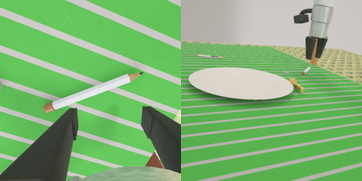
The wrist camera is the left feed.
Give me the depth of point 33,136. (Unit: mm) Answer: Maybe 178 millimetres.
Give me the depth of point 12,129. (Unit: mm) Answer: Maybe 175 millimetres.
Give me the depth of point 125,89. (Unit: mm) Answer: Maybe 157 millimetres.
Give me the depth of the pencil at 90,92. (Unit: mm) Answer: Maybe 149 millimetres.
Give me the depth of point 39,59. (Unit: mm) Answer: Maybe 148 millimetres.
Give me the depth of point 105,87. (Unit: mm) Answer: Maybe 147 millimetres.
